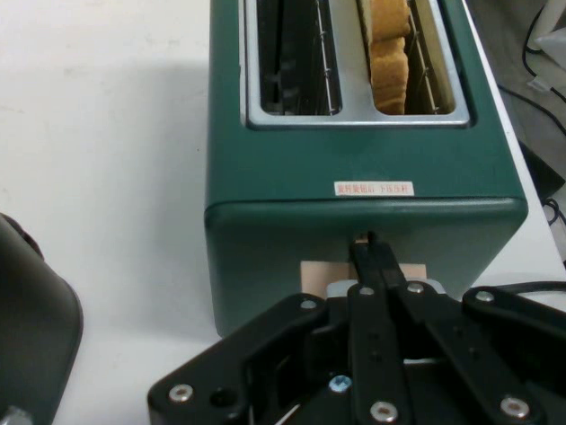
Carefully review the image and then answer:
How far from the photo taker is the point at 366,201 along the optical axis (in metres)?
0.202

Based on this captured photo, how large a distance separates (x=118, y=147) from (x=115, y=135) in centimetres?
1.2

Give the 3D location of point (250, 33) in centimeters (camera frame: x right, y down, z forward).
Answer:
(-1.5, -8.1, 24.5)

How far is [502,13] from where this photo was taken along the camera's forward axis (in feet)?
4.541

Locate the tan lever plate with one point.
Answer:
(319, 275)

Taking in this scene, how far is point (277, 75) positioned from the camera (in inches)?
14.11

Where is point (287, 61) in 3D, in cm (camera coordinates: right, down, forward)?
(0.3, -9.8, 35.1)

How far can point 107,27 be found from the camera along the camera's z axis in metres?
0.465

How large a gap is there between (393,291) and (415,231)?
0.203 ft

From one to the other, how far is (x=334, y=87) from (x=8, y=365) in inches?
7.52

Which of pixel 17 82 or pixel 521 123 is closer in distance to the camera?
pixel 17 82

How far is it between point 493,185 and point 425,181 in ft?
0.085

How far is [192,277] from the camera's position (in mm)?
349

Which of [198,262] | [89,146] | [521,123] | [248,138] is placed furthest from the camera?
[521,123]

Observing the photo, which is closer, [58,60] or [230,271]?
[230,271]

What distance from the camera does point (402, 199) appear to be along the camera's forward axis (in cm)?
20.4

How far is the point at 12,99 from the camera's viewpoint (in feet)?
1.368

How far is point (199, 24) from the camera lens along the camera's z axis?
0.473 m
